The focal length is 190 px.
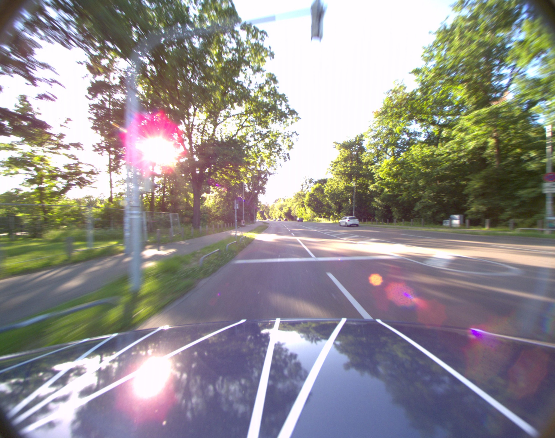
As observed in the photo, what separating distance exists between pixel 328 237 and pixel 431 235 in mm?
7161

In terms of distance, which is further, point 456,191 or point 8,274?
point 456,191

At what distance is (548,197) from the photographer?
14598 mm

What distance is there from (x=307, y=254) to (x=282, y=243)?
423 centimetres

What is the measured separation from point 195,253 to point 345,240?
9273 millimetres

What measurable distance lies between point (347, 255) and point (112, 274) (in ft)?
26.7

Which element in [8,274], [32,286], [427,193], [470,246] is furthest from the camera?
[427,193]

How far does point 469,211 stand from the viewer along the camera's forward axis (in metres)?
19.0

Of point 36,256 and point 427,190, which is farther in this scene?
point 427,190

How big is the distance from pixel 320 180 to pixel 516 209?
215 ft

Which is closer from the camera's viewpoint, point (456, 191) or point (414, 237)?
point (414, 237)

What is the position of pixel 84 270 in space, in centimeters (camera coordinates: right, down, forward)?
(-634, 160, 636)

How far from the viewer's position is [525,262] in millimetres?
6145

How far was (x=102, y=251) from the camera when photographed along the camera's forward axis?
27.9 feet

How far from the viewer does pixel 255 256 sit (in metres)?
8.80

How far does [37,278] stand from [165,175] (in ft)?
94.1

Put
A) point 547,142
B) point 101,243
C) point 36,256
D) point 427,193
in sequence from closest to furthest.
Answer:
point 36,256
point 101,243
point 547,142
point 427,193

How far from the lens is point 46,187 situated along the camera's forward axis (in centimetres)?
1900

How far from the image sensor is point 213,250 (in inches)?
385

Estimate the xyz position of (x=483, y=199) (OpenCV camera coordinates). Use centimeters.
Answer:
(1981, -209, 1881)

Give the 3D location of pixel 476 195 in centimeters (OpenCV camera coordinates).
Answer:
(1918, -246, 1890)

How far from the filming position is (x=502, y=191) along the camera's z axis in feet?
55.0

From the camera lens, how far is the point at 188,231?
18219 mm
